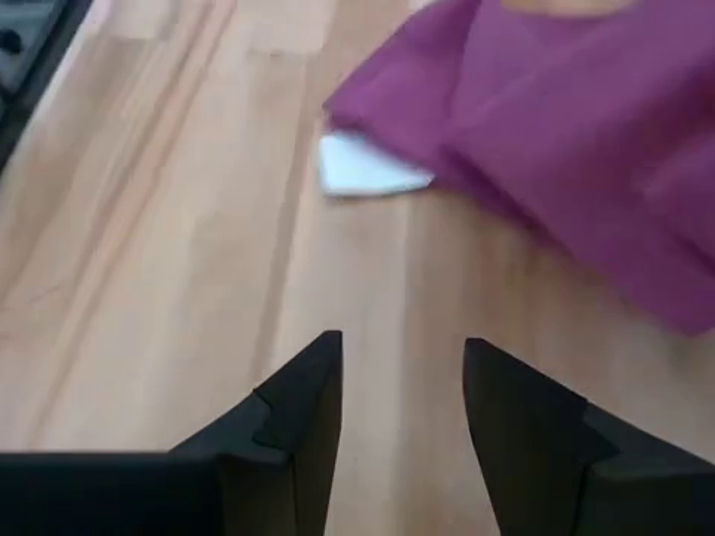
Judging by eye, the spot at (248, 84) is 24.6 cm from the camera.
Straight-line distance, the spot at (536, 328) to the spot at (248, 84): 18.2 cm.
Seen from the camera, of the spot at (321, 85) and the spot at (536, 328) the further one is the spot at (321, 85).
The distance between the lens and the spot at (30, 356) is 17.8 cm.
The depth of the spot at (536, 261) is 19.9 cm.
distance from the spot at (367, 435) to the spot at (536, 261) is roughly 9.9 cm
